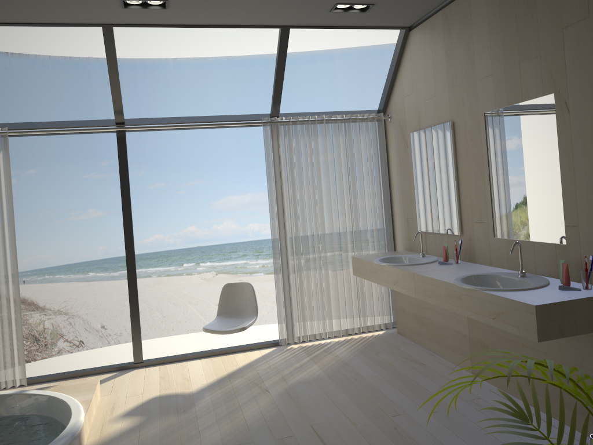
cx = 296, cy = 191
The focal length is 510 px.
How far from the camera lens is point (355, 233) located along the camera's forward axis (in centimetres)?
490

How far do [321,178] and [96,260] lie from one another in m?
10.8

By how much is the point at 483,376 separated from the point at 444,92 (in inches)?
120

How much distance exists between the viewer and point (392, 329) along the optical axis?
4981 mm

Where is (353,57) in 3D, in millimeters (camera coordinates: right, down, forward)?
(1664, -3927, 14959)

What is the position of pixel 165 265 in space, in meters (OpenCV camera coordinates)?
(-3.68, 2.08, 14.44)

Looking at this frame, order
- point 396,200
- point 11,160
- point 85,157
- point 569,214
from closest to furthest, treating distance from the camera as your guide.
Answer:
1. point 569,214
2. point 396,200
3. point 11,160
4. point 85,157

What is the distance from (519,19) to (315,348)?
10.1 ft

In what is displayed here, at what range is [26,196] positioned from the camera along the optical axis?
13.0 meters

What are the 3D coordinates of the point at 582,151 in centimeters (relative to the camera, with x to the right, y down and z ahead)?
(154, -22, 275)

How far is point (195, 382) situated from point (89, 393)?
0.78 m

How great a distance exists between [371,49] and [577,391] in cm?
1454

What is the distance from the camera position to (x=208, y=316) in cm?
1467

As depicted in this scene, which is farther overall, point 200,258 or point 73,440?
point 200,258

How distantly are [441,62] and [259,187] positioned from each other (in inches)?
440

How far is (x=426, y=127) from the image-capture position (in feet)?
14.1

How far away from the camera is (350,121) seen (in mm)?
4850

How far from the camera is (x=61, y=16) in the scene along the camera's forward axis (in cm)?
359

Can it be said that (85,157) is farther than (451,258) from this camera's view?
Yes

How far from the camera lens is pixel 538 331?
7.96ft

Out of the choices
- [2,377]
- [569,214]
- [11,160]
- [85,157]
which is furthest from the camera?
[85,157]

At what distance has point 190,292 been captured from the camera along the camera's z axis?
47.9ft
